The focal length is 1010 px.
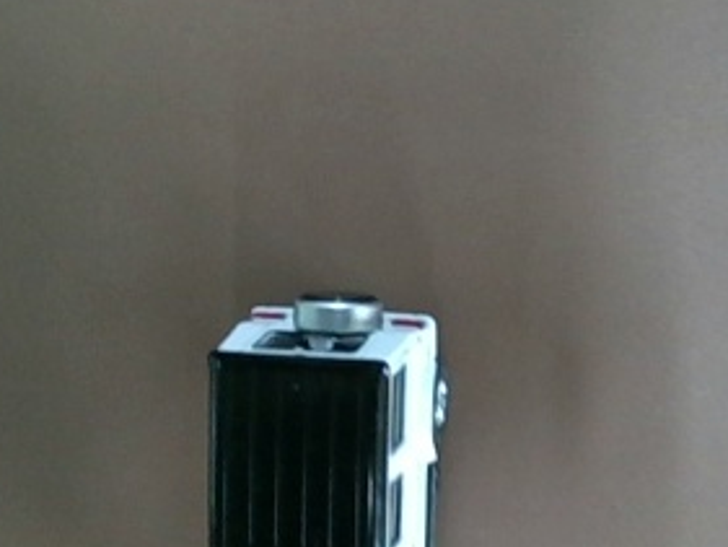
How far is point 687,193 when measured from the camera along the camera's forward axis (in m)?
0.251

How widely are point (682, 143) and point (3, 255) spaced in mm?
191

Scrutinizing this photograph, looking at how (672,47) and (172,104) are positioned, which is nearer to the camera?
(672,47)

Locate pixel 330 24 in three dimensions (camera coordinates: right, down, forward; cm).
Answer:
(-0.8, -6.6, 27.1)

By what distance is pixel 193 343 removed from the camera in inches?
11.28

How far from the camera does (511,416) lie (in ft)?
0.874

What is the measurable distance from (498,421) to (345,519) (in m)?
0.058

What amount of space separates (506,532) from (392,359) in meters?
0.072

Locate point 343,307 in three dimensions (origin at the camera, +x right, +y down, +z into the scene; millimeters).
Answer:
(-4, 8, 239)

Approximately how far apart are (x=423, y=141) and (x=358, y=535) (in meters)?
0.103

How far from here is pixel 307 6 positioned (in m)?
0.272

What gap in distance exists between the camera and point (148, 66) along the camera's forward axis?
11.17 inches

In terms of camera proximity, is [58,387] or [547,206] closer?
[547,206]

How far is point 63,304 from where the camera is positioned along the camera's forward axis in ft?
0.968

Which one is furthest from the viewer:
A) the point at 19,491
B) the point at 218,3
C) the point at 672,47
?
the point at 19,491

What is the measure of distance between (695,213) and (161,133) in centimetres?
14.5

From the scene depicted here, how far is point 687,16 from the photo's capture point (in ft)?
0.815

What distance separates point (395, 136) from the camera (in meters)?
0.269

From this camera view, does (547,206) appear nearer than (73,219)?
Yes

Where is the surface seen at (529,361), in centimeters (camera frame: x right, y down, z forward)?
(4.4, 2.4, 26.4)

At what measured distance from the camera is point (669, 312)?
0.834 feet

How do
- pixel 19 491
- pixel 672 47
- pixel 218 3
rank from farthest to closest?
pixel 19 491
pixel 218 3
pixel 672 47
